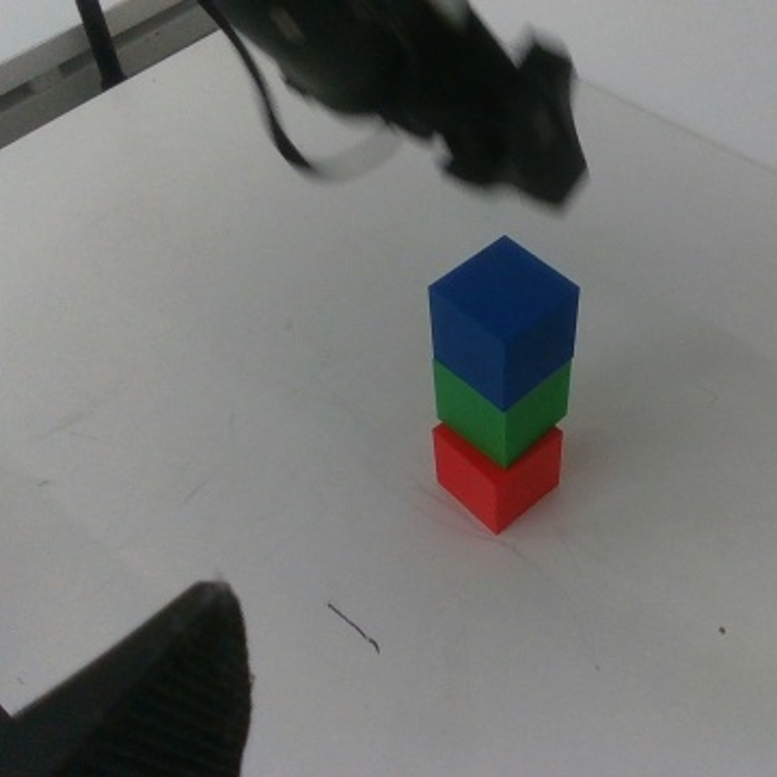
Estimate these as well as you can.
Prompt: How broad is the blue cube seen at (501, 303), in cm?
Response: 7.0 cm

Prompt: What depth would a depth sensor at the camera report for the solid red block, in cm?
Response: 50.6 cm

